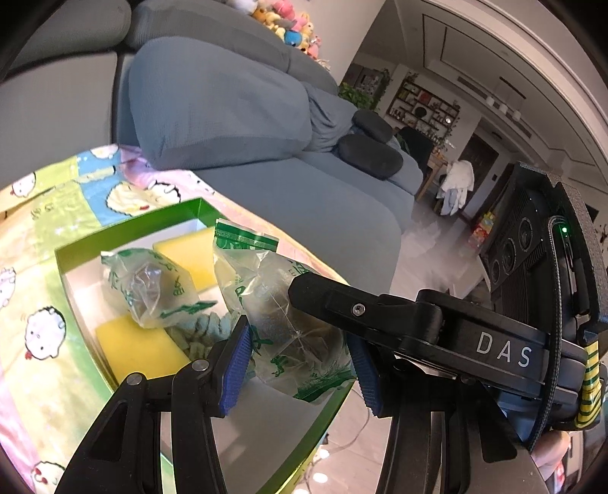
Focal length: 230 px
1. Who's closer to the camera, the spot at (172, 150) or the spot at (396, 220)?
[A] the spot at (172, 150)
[B] the spot at (396, 220)
A
2. Estimate depth: the spot at (337, 432).
[A] 21.5 cm
[B] 33.5 cm
[C] 52.2 cm
C
3. i need the depth for the spot at (447, 278)
[A] 43.4 cm
[B] 85.4 cm
[C] 167.8 cm
[D] 22.1 cm
C
4. What's the depth to the spot at (163, 102)?
[A] 32.8 cm
[B] 22.4 cm
[C] 10.4 cm
[D] 15.3 cm
A
5. Could you tell me how far apart the spot at (163, 102) and the spot at (447, 278) really are?
[A] 207.0 cm
[B] 439.4 cm
A
6. What's the distance between the spot at (337, 432) and the spot at (396, 220)?
[A] 163.6 cm
[B] 74.4 cm
[C] 110.3 cm
[D] 242.7 cm
B
7. Give the 3D distance separating the spot at (172, 150) and the spot at (351, 443).
[A] 141.3 cm
[B] 385.7 cm
[C] 85.5 cm
[D] 233.4 cm
C
